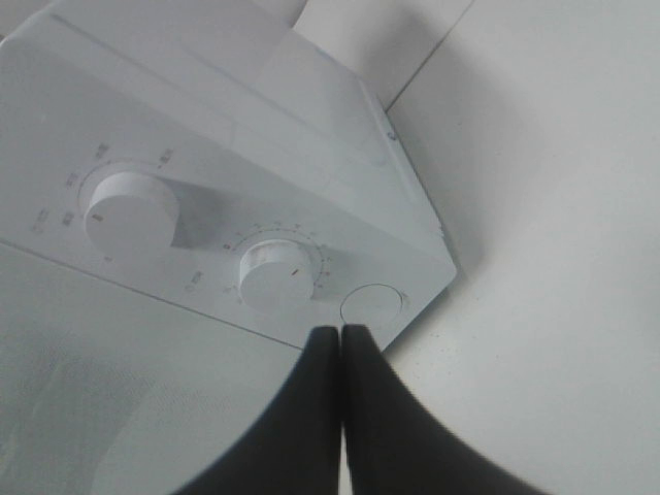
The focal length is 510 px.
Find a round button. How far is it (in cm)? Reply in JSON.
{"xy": [275, 267], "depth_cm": 24.3}
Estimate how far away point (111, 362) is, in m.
0.274
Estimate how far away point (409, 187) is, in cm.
33.8
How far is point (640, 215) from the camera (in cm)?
22.1
